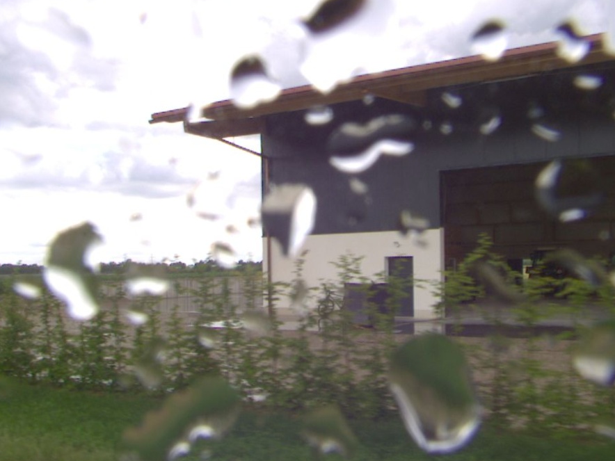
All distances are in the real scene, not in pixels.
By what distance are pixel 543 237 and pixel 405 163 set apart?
22.0 metres

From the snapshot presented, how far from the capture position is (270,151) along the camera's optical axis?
27.8 metres

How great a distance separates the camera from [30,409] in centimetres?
903

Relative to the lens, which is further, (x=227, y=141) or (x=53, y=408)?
(x=227, y=141)

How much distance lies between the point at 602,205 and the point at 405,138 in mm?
22228

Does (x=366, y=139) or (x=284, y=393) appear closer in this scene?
(x=284, y=393)

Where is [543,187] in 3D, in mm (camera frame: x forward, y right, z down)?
(43472, 14854, -2590)

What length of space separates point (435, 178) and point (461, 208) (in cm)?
2274

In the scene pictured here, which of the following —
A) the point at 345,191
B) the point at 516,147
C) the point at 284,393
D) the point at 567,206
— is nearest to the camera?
the point at 284,393

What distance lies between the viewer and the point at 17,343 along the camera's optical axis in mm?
10512

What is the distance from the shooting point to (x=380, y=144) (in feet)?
83.3

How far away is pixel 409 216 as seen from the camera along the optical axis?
24.7m

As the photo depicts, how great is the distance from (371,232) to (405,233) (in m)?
1.33

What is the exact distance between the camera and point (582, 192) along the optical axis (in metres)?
42.5

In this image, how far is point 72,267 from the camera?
9.68 m

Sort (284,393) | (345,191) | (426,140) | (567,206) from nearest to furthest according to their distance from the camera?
1. (284,393)
2. (426,140)
3. (345,191)
4. (567,206)

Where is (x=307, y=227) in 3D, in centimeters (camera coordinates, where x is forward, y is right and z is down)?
(2680, 2, -13)

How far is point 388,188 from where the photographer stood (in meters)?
25.2

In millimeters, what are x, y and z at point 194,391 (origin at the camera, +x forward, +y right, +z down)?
(8914, -1502, 2046)

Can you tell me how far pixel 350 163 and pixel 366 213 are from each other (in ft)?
6.35

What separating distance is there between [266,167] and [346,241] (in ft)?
15.1

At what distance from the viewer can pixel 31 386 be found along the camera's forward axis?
10.00 metres

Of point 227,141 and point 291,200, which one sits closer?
point 227,141
